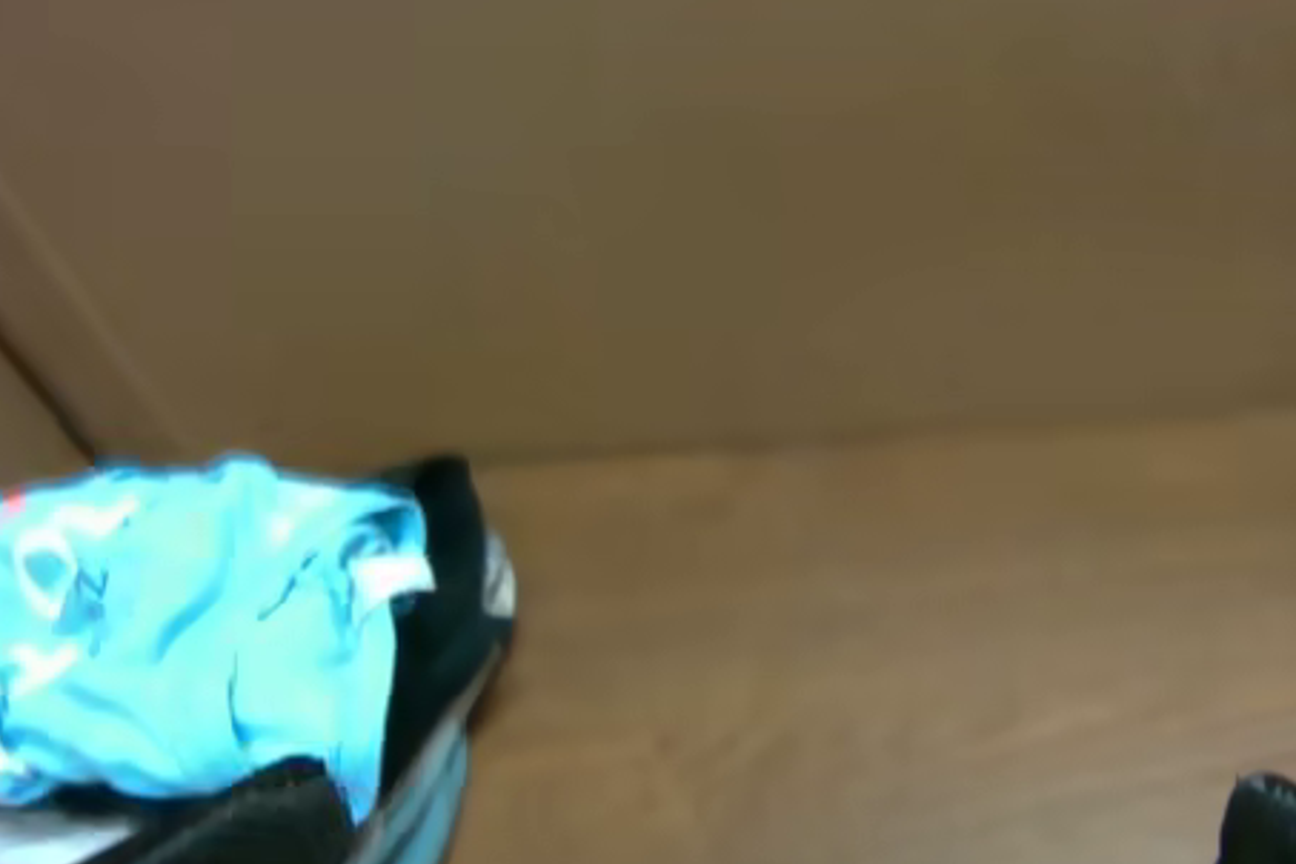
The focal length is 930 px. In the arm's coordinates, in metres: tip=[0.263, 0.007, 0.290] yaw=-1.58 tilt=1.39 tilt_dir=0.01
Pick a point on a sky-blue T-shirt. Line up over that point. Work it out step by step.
Sky-blue T-shirt: at (153, 636)
Where the gripper would land: below the picture
Error right in the picture ≈ -0.256 m
Error up in the picture ≈ 0.193 m
Picture right, in the arm's axes = (cos(yaw), sin(yaw)) = (cos(-1.58), sin(-1.58)) = (-0.009, -1.000)
Picture up, in the arm's axes = (-sin(yaw), cos(yaw)) = (1.000, -0.009)
Move = error right × picture right + error up × picture up = -0.256 × (-0.009, -1.000) + 0.193 × (1.000, -0.009) = (0.195, 0.254) m
Target = tip + move = (0.263, 0.007) + (0.195, 0.254) = (0.458, 0.261) m
Distance to move = √(0.195² + 0.254²) = 0.320 m
Lined up before the move (within 0.02 m)? 0.320 ≥ 0.02, so no
